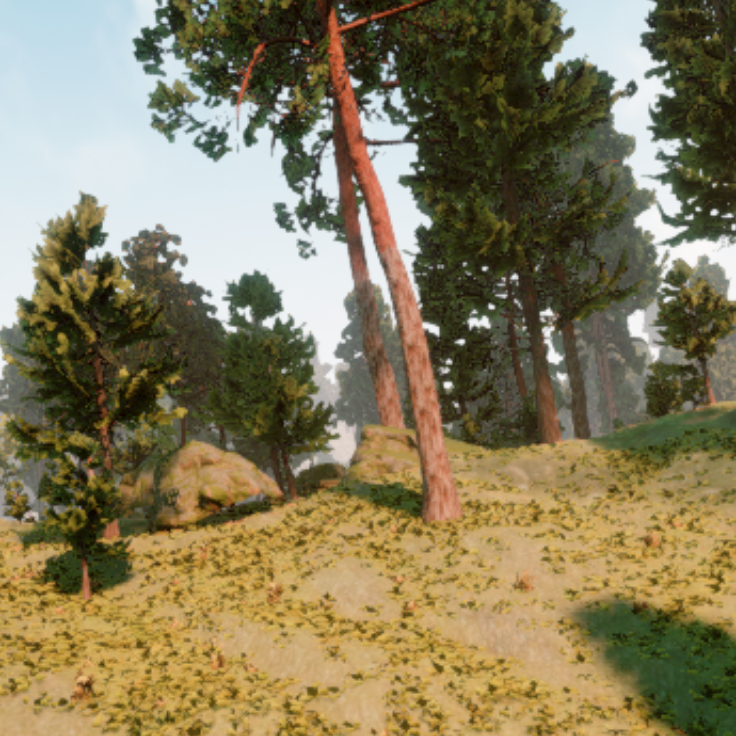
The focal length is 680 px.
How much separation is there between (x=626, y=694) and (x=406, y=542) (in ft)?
33.3

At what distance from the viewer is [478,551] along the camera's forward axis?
25916 mm

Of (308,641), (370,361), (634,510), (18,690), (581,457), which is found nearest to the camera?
(18,690)

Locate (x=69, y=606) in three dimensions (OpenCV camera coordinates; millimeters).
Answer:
(-10407, 8344, 21910)

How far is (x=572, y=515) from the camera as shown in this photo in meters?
30.7

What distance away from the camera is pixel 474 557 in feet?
83.9

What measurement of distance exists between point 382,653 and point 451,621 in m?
3.38

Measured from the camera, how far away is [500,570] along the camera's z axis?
24.7 meters

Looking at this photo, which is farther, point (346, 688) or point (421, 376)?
point (421, 376)

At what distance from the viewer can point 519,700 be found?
59.5 feet

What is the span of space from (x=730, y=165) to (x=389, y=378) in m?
25.1

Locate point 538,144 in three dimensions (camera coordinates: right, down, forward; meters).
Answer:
(13.50, -17.68, 60.67)

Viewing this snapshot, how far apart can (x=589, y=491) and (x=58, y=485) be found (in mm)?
23501

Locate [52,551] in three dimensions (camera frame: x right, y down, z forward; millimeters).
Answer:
(-14218, 8286, 28539)

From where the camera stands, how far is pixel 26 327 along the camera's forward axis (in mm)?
31597

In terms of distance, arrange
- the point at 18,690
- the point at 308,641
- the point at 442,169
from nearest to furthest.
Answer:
the point at 18,690, the point at 308,641, the point at 442,169

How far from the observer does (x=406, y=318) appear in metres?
30.4

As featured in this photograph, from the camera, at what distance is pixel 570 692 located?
1910 cm

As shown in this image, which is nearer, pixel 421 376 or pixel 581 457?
pixel 421 376

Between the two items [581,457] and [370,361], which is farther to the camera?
[370,361]

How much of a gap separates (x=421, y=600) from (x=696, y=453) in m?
17.4

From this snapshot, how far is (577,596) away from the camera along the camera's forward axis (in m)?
23.3

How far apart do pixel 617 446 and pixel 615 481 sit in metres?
5.63
